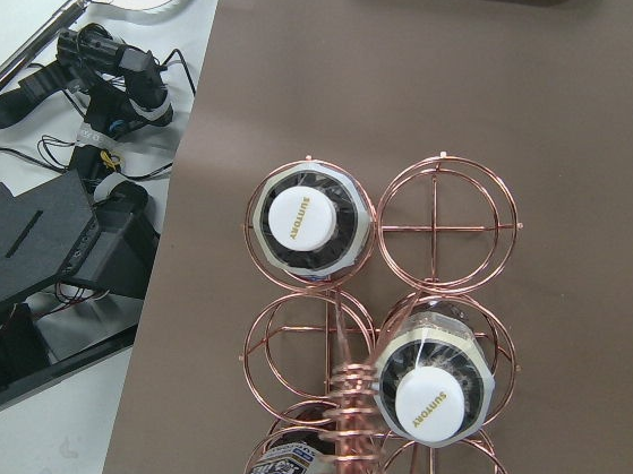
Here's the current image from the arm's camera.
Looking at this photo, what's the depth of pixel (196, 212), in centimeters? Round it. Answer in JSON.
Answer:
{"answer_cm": 47}
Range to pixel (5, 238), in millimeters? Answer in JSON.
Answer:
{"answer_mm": 467}
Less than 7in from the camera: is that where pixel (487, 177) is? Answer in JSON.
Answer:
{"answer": false}
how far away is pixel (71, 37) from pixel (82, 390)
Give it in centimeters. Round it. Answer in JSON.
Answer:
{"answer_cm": 37}
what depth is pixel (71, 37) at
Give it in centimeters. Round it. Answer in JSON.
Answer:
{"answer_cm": 46}
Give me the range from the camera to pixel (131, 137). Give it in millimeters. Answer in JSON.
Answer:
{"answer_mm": 582}
